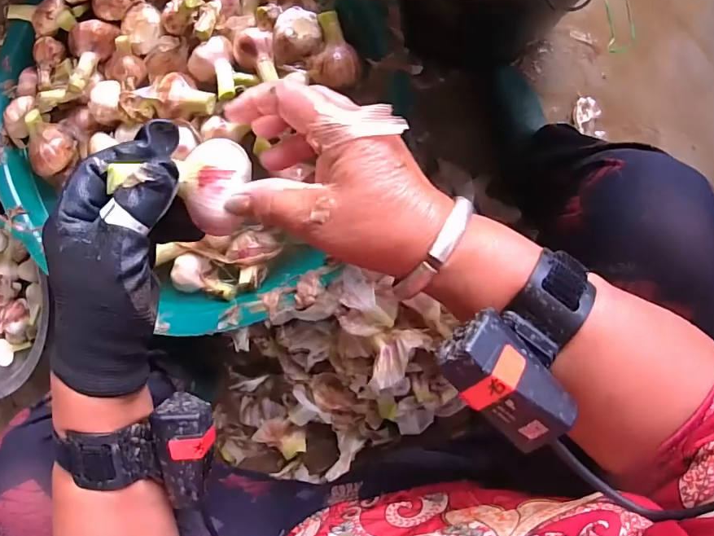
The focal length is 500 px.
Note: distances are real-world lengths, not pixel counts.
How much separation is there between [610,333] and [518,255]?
2.38 inches

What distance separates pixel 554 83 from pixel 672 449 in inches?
23.09

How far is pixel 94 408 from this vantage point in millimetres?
242

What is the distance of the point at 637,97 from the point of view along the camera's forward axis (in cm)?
66.4

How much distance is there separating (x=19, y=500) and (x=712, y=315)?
46.6cm

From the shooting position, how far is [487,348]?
0.199 meters

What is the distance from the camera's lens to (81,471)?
23.5 cm

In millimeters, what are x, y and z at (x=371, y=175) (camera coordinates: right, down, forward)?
(7, -42, 223)

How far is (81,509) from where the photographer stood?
0.236 metres

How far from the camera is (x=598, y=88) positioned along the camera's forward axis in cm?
65.6

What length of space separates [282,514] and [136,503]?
16.8 cm

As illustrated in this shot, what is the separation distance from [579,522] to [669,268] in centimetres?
14.6

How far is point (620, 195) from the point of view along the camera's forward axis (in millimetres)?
276

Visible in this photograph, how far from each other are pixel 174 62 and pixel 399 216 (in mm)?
465

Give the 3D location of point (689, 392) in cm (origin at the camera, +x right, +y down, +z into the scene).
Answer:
(16.8, 6.7, 20.7)

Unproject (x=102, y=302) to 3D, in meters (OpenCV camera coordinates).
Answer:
(-0.128, 0.020, 0.229)

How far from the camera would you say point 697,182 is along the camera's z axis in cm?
26.3

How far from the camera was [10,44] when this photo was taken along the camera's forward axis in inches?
19.50
